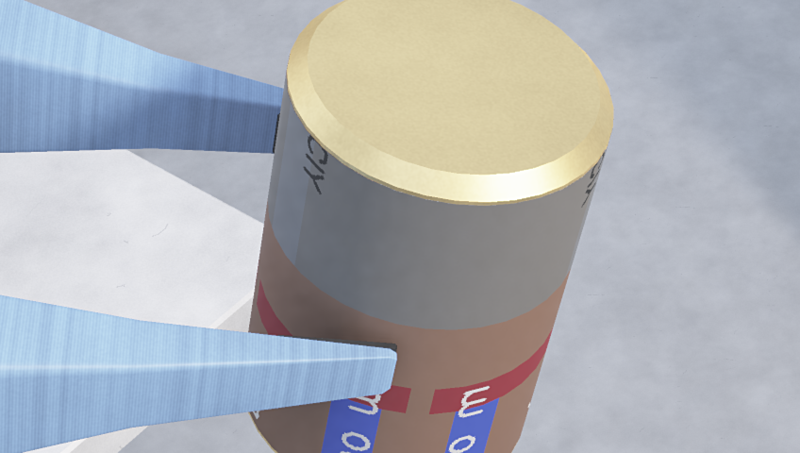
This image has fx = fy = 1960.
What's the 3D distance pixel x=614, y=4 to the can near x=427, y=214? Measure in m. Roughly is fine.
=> 2.1
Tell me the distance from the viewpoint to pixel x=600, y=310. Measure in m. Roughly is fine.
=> 2.1
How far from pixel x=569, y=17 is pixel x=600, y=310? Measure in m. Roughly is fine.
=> 0.5
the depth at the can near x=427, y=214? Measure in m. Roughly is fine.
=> 0.4
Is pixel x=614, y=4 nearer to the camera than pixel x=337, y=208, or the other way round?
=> pixel x=337, y=208
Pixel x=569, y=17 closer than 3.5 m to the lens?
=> Yep
